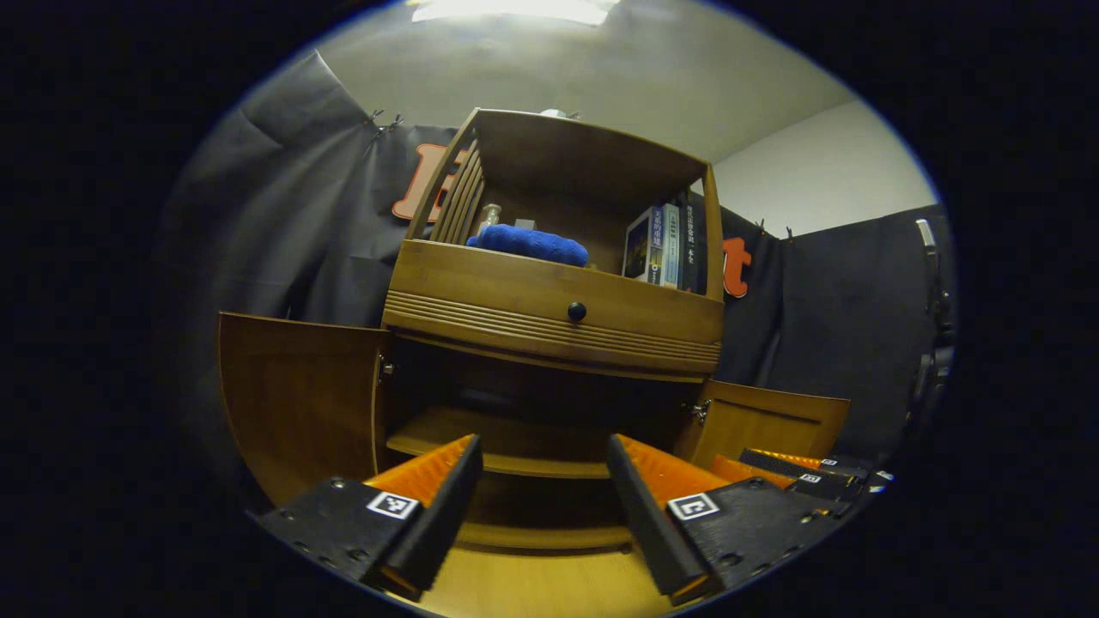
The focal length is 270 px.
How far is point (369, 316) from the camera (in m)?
0.619
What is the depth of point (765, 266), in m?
0.856
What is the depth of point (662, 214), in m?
0.549
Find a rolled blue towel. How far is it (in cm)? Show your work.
Pixel: (528, 244)
Opposite edges: (478, 233), (588, 254)
Size in pixels = √((588 − 478)² + (254 − 233)²) = 112 px
Physical size ≈ 17.1 cm
Depth = focal length × physical size ÷ size in pixels = 270 × 17.1 ÷ 112 = 41.2 cm
